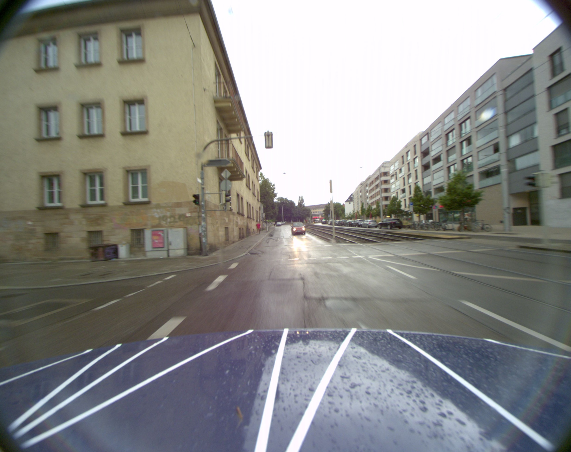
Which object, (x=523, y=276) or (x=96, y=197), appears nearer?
(x=523, y=276)

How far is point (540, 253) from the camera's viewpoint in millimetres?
8238

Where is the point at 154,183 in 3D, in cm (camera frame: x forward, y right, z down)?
(1054, -697, -236)

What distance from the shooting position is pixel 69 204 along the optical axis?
1085 cm

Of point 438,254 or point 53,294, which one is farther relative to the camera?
point 438,254

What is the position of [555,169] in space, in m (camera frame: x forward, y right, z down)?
(19.36, 25.98, -5.65)

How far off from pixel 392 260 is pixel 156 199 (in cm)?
1202

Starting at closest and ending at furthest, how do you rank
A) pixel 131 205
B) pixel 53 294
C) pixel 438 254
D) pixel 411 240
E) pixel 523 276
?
pixel 53 294 → pixel 523 276 → pixel 438 254 → pixel 131 205 → pixel 411 240

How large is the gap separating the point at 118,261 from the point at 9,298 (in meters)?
5.22

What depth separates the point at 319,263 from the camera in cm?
870

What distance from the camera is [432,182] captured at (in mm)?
43186

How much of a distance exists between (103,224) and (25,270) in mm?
3270

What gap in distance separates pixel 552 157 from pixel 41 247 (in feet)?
134

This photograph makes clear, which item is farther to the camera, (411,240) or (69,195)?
(411,240)

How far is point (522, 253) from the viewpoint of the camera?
850 centimetres

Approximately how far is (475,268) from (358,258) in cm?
412

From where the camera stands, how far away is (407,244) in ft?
48.7

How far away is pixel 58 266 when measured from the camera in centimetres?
953

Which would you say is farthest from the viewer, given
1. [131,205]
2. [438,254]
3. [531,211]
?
[531,211]

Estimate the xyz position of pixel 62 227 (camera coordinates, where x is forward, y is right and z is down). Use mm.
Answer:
(10864, -12119, -60)

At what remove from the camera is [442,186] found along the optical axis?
36881 millimetres

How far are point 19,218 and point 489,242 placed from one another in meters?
29.1

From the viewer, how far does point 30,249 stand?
36.0 feet
